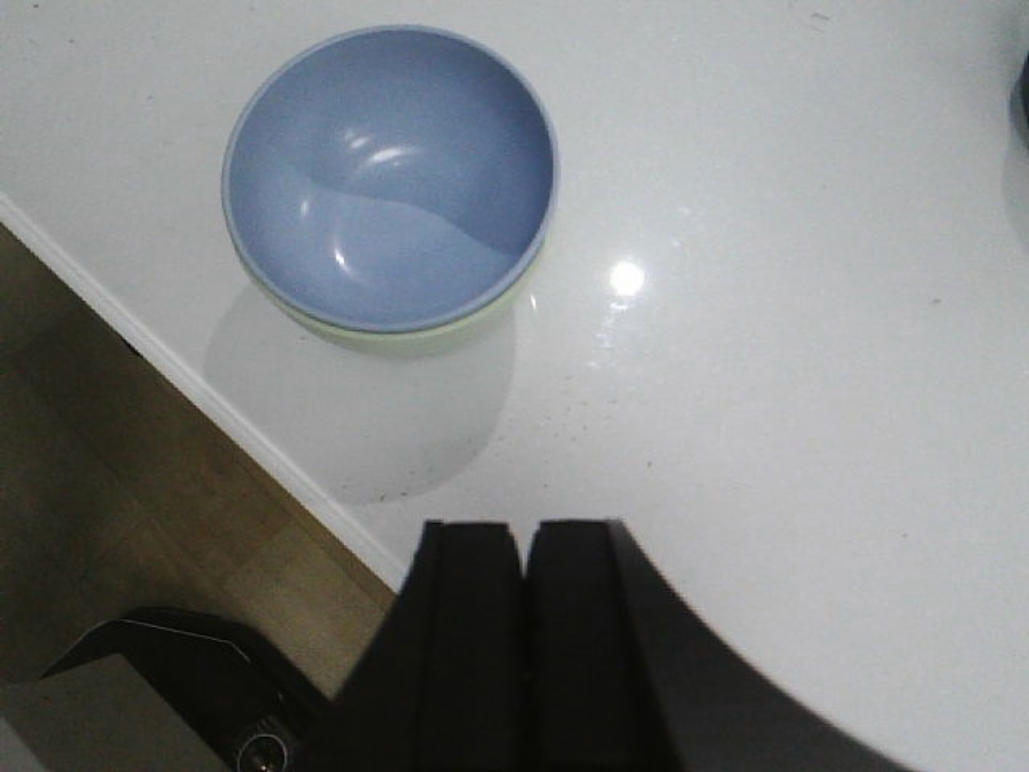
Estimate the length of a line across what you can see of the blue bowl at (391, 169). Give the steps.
Physical span: about 13.3 cm
Edges: (222, 180), (555, 180)
Span in the image = 555 - 222 = 333 px
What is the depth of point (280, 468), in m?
0.34
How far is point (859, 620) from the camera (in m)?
0.32
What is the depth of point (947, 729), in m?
0.31
